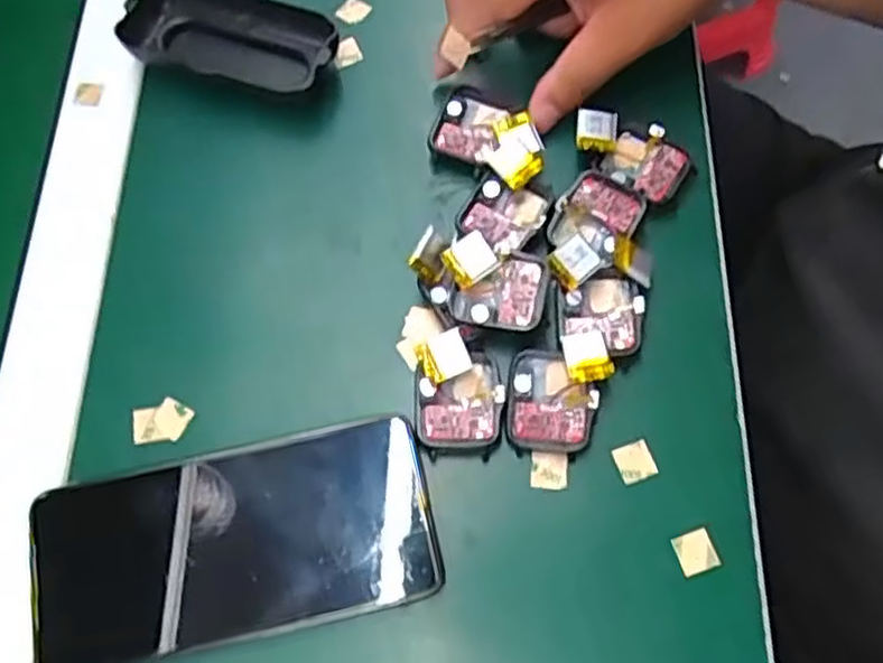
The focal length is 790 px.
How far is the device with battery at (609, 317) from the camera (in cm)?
35.3
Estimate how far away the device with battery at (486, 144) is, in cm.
39.4
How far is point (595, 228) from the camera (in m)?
0.359
